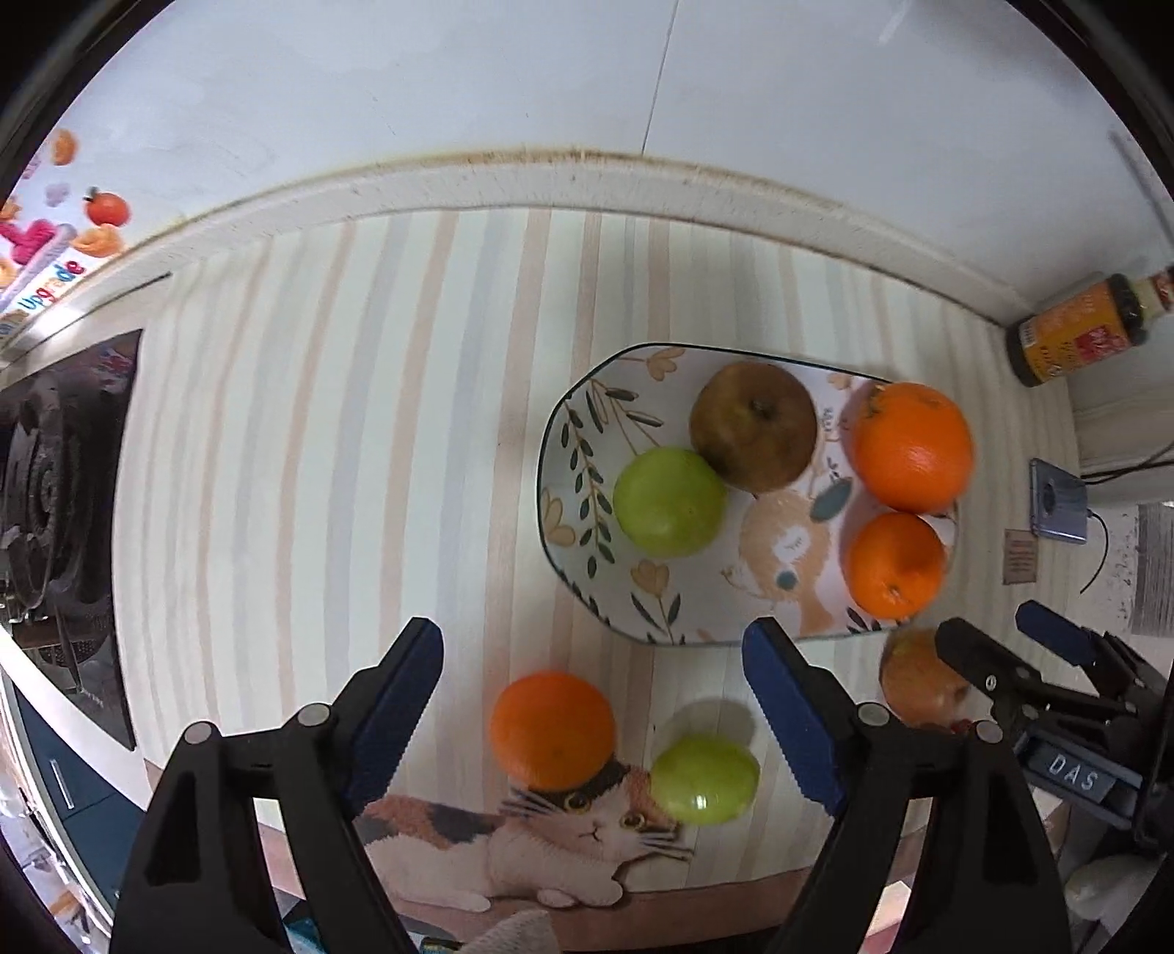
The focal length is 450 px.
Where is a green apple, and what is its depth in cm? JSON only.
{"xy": [668, 501], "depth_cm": 18.6}
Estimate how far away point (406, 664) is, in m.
0.09
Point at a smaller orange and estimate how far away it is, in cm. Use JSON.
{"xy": [894, 563], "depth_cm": 19.3}
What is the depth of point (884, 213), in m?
0.22
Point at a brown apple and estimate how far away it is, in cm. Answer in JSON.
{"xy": [753, 425], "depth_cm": 18.8}
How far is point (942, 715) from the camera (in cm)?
19.0
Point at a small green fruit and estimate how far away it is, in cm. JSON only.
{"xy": [704, 780], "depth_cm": 19.0}
